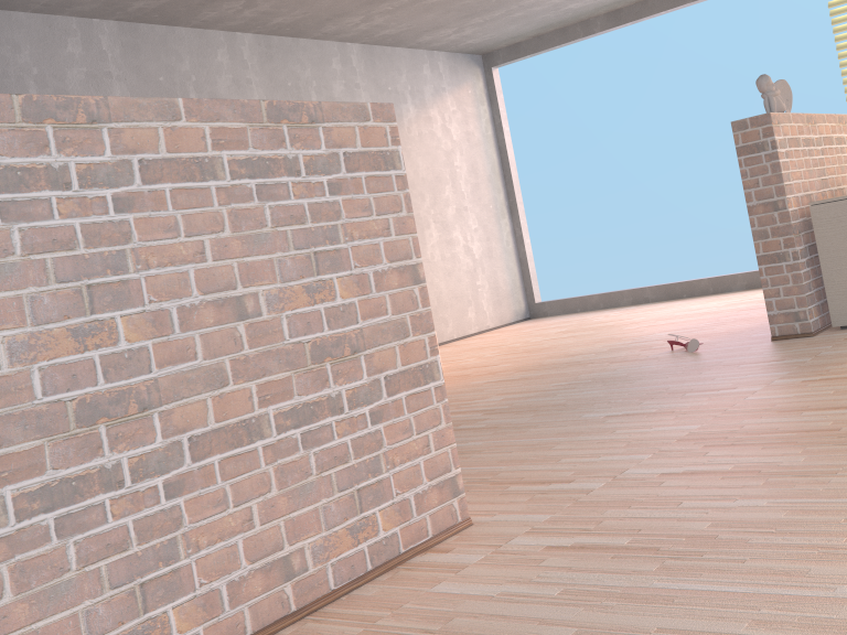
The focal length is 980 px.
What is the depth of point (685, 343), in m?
4.940
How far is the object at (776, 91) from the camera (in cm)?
486.9
